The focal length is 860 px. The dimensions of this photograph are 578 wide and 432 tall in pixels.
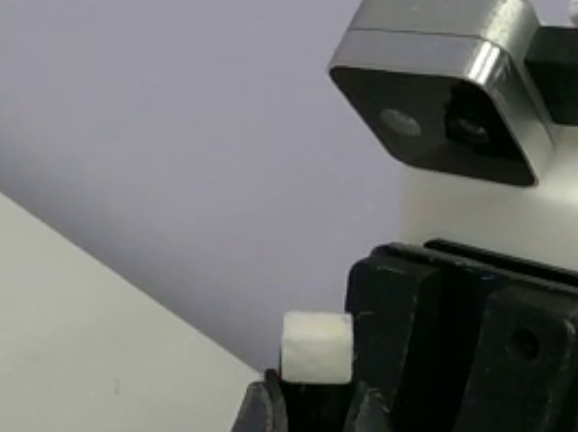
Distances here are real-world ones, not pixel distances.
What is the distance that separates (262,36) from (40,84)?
0.229 meters

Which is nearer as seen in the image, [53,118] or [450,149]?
[450,149]

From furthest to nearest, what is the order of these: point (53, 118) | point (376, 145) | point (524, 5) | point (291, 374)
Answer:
point (53, 118) > point (376, 145) > point (524, 5) > point (291, 374)

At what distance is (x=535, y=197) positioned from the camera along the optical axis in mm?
186

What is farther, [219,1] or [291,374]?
[219,1]

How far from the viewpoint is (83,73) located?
805mm

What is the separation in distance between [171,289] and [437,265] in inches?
26.11

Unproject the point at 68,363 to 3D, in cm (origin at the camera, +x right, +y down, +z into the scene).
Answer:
(-17.3, 11.7, 68.3)

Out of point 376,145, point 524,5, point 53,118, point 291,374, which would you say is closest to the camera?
point 291,374

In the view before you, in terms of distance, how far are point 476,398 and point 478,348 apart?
0.010 meters

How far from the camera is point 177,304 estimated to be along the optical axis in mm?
840

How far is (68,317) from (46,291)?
0.111 ft

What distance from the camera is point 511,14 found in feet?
0.556

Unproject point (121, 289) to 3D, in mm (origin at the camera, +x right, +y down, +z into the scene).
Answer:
(-152, 68, 794)

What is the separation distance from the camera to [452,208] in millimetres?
203

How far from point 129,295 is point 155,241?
0.213 feet

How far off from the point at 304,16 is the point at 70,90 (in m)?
0.239

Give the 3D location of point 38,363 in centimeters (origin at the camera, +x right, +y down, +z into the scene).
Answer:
(-19.3, 11.5, 66.9)

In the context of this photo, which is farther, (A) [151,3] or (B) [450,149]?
(A) [151,3]

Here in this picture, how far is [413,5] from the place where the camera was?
18.3 centimetres

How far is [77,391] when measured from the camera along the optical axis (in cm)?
66.3

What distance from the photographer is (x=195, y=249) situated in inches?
32.10

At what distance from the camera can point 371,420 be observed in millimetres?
122
